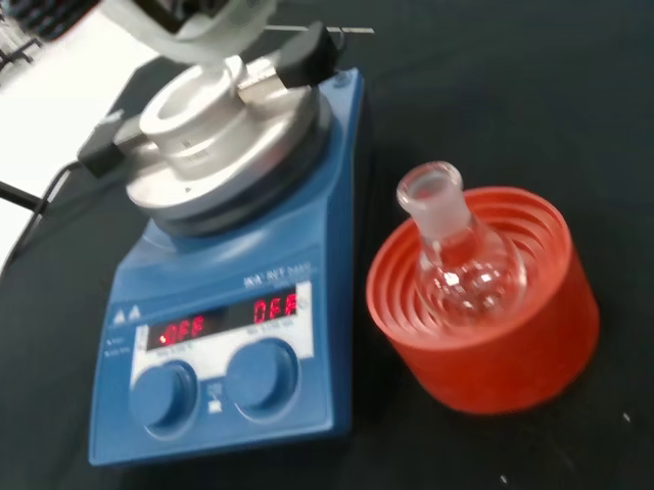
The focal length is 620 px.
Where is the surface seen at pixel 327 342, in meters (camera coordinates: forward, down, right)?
(0.298, 0.046, -0.001)

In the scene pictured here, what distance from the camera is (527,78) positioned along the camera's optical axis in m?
0.437

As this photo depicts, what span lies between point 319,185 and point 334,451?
5.81 inches

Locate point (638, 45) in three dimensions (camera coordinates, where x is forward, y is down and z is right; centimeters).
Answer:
(40.4, -12.9, 19.7)

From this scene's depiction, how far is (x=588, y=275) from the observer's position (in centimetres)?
30.1

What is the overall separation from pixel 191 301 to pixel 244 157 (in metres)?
0.087

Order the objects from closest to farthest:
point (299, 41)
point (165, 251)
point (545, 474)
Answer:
point (545, 474) → point (299, 41) → point (165, 251)

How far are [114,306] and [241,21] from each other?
0.189 meters

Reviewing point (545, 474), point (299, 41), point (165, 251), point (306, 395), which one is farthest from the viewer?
point (165, 251)

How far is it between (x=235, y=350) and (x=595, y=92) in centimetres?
27.2

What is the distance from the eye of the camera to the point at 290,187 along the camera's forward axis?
1.206 ft

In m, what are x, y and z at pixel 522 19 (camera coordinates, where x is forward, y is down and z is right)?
(0.494, -0.178, 0.151)

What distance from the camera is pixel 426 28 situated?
565 mm

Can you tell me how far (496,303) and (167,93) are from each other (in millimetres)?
264

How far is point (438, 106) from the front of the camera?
0.466 meters

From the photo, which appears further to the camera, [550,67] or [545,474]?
[550,67]

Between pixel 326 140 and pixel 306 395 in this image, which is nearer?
pixel 306 395

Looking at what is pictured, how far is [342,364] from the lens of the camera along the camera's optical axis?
0.990ft

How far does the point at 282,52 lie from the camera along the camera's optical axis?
362 mm

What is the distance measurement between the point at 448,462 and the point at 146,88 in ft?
2.332

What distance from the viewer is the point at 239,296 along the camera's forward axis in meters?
0.339

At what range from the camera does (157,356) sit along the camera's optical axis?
350 millimetres

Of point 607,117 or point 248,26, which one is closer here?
point 248,26
